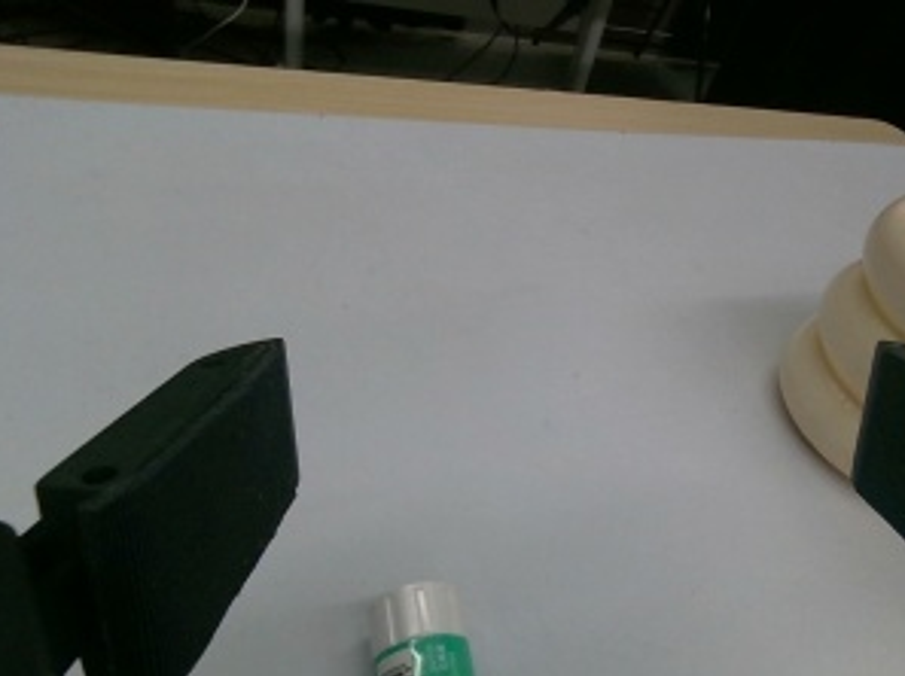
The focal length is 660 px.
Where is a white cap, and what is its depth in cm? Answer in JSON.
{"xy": [412, 613], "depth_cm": 16.6}
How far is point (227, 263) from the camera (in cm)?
26.8
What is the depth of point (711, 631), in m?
0.21
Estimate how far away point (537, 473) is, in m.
0.24
